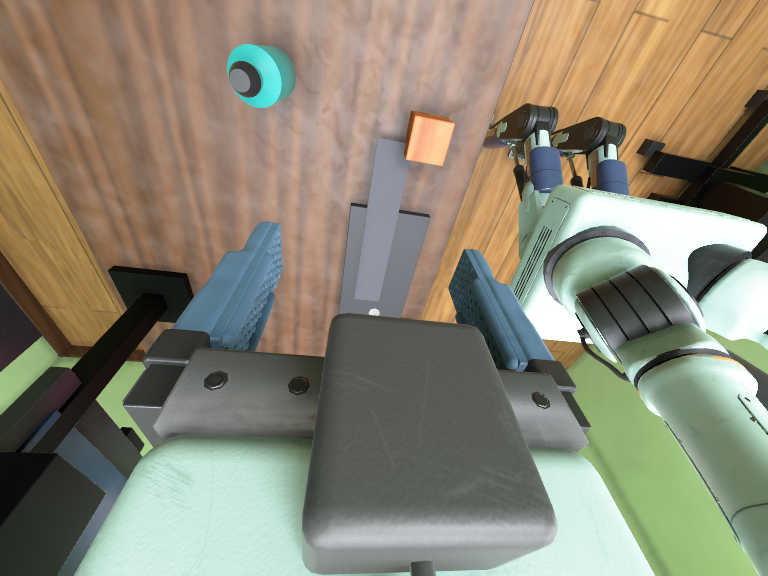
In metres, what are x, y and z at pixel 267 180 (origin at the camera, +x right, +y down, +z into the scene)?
(-0.201, -0.186, 0.499)

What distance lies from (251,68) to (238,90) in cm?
2.6

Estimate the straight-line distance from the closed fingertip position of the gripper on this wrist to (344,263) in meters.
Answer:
0.445

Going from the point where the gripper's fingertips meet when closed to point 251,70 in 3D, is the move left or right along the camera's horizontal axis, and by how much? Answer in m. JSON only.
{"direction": "left", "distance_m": 0.131}

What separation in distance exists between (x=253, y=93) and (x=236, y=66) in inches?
1.00

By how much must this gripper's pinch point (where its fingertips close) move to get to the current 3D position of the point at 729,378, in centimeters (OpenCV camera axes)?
(31.2, 9.6, 9.8)

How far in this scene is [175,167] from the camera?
1.574 ft

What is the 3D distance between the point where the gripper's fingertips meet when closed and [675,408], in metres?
0.315

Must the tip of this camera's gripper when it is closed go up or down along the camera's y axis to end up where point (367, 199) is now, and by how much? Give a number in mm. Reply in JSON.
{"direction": "up", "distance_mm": 146}

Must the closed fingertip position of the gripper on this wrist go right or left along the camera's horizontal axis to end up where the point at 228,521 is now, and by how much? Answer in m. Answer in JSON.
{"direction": "left", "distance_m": 0.018}

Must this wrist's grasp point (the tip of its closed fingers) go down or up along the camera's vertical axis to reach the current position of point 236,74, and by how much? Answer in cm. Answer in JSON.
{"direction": "up", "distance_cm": 20.1}

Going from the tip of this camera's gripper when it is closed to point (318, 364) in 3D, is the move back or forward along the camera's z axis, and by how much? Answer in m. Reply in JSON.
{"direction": "back", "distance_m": 0.086}

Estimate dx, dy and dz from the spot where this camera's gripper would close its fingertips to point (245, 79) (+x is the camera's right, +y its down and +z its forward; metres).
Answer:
(-0.136, -0.198, 0.139)

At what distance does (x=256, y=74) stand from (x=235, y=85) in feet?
0.083

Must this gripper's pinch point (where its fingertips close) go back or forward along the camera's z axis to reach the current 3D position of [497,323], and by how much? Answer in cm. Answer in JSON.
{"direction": "back", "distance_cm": 4.5}

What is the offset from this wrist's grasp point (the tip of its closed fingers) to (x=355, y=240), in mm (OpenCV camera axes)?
(-49, -76, 404)

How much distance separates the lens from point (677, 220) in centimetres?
48.9

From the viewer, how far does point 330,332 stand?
0.175ft

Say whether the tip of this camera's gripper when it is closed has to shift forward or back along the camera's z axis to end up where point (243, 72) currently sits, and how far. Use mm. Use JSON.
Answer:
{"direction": "forward", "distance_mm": 136}

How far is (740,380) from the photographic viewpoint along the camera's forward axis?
262 mm
